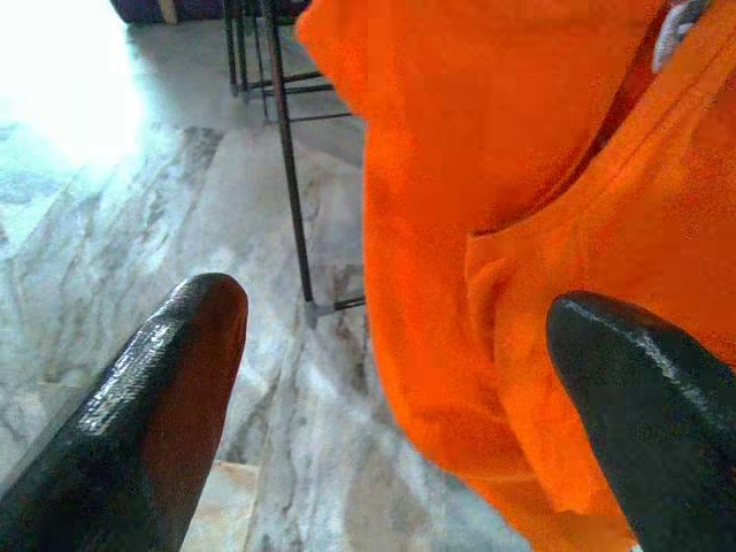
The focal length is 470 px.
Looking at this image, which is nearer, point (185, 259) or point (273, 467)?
point (273, 467)

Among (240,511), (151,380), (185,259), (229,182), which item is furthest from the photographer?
(229,182)

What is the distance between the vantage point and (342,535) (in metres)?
0.68

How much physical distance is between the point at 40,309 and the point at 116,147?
0.46 meters

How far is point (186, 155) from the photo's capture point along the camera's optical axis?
113.6 cm

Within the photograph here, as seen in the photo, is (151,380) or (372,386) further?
(372,386)

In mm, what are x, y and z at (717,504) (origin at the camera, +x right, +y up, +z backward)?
(45, -30, -63)

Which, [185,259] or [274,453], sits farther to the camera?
[185,259]

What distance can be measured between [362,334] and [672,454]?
0.82 metres

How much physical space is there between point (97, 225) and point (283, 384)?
547 millimetres

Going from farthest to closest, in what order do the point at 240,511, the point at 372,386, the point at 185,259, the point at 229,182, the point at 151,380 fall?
1. the point at 229,182
2. the point at 185,259
3. the point at 372,386
4. the point at 240,511
5. the point at 151,380

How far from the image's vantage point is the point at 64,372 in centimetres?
79.8

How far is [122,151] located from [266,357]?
674 millimetres

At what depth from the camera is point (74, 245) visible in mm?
955

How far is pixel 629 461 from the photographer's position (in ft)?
0.25

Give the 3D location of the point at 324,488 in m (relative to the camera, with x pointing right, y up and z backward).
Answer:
(-0.075, -0.321, -0.719)

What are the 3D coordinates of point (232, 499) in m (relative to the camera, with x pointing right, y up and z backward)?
(-0.210, -0.330, -0.699)

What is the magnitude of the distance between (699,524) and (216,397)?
0.07 metres

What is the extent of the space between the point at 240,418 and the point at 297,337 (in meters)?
0.17

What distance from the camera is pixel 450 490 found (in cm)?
73.4

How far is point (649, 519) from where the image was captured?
0.07m

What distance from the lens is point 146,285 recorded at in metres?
0.91

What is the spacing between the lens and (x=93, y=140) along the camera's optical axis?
114.4 centimetres
